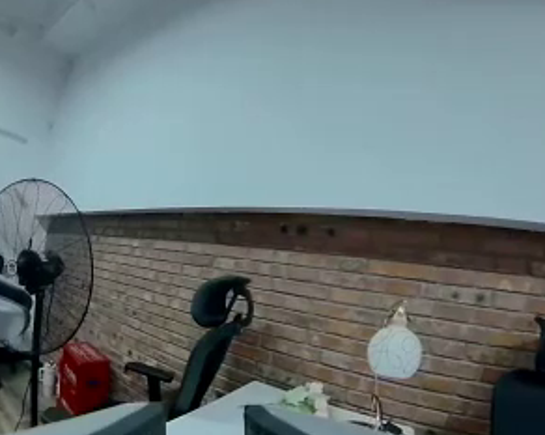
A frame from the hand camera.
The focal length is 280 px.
Estimate depth: the spot at (200, 159). 1.26 m.
What's the camera's distance to the spot at (34, 75)? 2.05 m.
Checking: how far is the spot at (157, 236) from my camera right now? 1.44 m.
distance camera the spot at (153, 286) 1.37 m.
